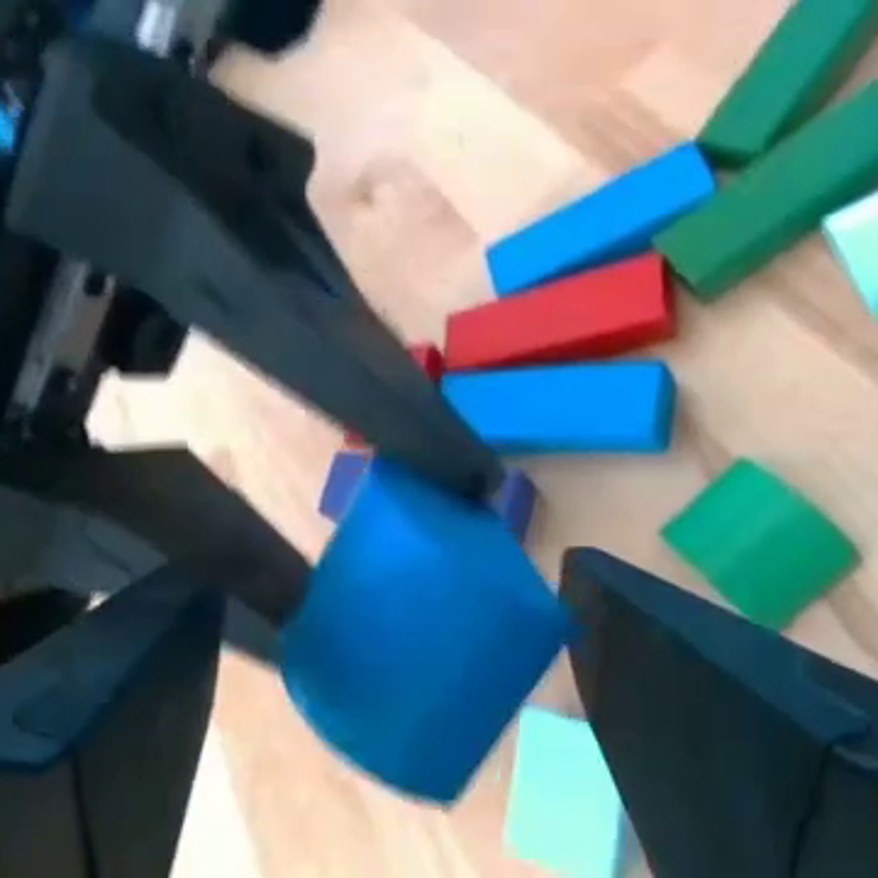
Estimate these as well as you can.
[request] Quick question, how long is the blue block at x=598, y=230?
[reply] 3.0in.
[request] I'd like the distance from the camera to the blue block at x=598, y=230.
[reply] 10.3in.
